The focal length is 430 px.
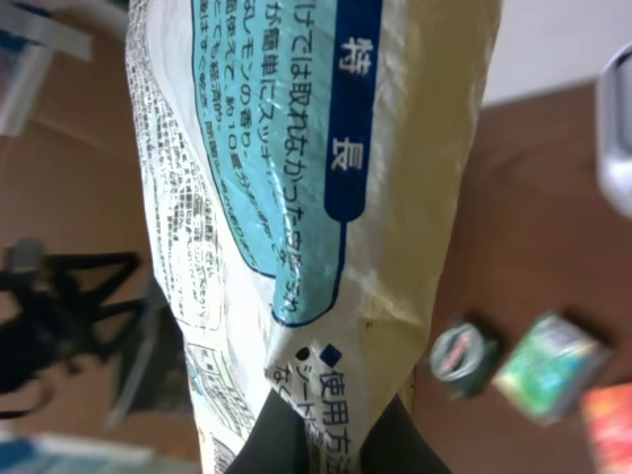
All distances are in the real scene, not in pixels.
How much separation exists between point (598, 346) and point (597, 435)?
7.2cm

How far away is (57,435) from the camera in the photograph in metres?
0.889

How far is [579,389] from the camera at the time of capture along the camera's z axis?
342mm

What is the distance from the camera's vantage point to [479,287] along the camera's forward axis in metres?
0.471

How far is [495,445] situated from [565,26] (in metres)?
0.398

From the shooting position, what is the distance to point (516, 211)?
46.6cm

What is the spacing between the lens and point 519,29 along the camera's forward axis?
42.8 centimetres

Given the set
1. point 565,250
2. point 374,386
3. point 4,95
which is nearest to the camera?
point 374,386

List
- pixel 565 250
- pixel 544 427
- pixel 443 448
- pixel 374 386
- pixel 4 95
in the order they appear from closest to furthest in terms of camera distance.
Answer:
pixel 374 386, pixel 544 427, pixel 565 250, pixel 443 448, pixel 4 95

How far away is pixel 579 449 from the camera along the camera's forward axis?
0.328m

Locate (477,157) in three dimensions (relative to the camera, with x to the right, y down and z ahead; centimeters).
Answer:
(21.1, -10.4, 55.4)

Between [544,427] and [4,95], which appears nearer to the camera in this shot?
[544,427]

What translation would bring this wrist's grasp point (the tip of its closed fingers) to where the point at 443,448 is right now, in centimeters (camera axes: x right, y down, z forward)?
(12.9, 18.1, 33.9)

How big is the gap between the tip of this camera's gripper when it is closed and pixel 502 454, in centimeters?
36.5

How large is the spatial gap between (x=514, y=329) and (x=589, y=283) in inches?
3.20

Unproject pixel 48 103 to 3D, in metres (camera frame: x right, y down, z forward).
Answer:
(-0.534, -0.267, 0.848)

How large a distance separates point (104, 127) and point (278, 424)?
0.976m

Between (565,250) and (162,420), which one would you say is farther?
(162,420)

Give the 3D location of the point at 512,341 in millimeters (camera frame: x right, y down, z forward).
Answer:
(191, 102, 412)

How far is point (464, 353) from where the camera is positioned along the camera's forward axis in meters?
0.426

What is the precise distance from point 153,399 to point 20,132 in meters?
0.636

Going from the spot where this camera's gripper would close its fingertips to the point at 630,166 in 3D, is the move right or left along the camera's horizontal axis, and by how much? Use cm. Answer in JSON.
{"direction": "right", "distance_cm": 23.3}

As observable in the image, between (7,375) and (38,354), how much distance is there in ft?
0.089

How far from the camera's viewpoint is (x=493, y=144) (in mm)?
538

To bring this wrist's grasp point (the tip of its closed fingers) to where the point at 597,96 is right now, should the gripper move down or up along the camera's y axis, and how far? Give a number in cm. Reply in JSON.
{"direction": "up", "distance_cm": 18.0}

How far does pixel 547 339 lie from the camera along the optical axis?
35.1 centimetres

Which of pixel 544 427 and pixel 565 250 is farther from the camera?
pixel 565 250
